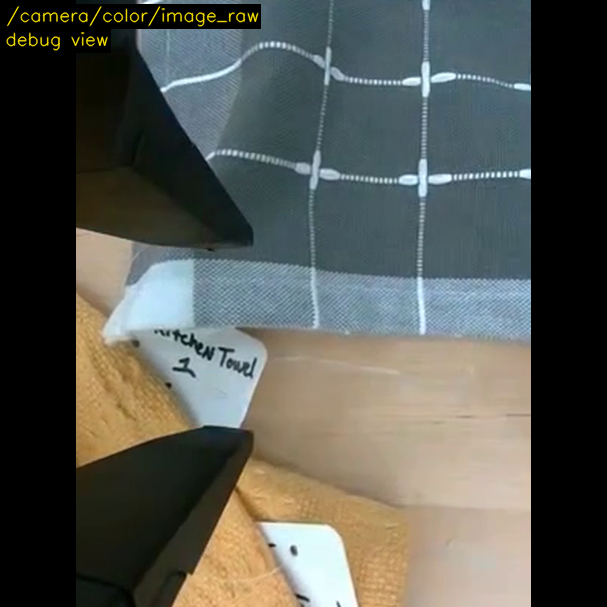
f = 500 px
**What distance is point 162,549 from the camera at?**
6.6 cm

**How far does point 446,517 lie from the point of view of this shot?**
15.5 cm

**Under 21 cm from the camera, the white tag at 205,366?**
yes

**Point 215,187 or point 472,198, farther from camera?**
point 472,198

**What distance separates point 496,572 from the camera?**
15.4 cm

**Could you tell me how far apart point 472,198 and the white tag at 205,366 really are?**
9.8 cm

